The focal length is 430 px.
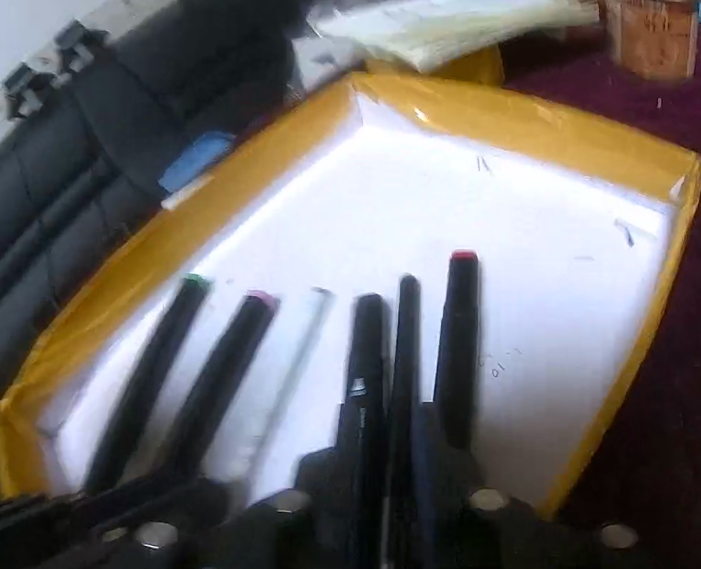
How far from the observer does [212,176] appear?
231 millimetres

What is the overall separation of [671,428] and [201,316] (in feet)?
0.72

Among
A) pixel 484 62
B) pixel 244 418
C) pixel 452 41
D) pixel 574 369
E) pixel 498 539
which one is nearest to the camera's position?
pixel 498 539

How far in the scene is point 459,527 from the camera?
0.210 feet

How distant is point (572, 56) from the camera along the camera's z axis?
0.979ft

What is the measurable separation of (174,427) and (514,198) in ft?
0.62

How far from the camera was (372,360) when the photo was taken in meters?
0.15

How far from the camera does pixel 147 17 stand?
0.97 meters

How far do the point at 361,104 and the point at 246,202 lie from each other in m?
0.10

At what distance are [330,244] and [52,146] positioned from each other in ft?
3.16

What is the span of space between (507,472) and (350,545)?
0.08 m

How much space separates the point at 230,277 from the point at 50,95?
101.6cm

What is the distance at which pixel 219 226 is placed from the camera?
0.24 m

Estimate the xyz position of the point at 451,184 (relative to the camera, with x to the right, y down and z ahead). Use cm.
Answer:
(5.3, -5.3, 21.9)

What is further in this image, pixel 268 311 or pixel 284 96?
pixel 284 96

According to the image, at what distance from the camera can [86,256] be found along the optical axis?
85.7cm

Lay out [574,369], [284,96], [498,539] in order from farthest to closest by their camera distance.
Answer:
1. [284,96]
2. [574,369]
3. [498,539]

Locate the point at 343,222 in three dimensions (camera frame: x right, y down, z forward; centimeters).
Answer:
(-0.4, -3.3, 22.4)

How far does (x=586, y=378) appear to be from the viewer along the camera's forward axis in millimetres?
135

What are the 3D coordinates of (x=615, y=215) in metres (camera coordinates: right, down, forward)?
(0.126, -0.035, 0.176)

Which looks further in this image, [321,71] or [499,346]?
[321,71]

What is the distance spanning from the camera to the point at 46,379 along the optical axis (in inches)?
7.42

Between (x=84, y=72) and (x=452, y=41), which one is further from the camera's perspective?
(x=84, y=72)
